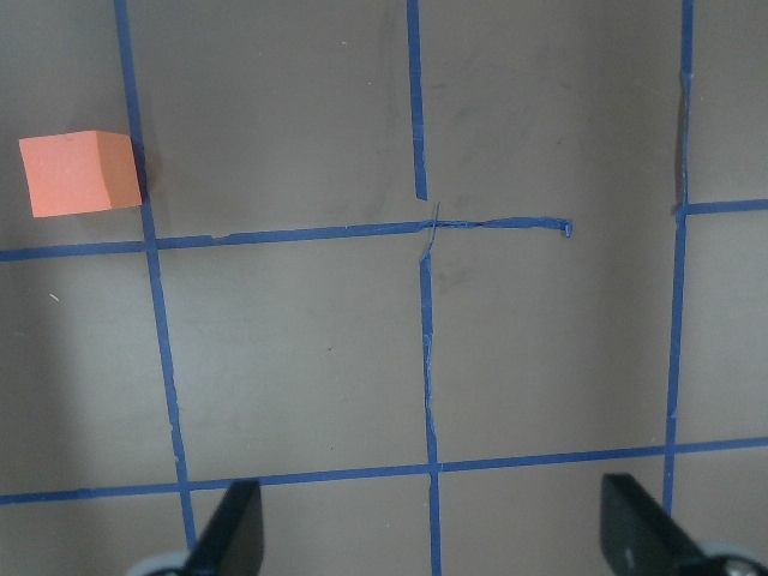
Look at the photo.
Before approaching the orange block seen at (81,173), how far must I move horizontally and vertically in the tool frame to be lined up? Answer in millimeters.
left 246 and up 118

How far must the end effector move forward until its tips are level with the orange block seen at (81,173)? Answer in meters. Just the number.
0.272

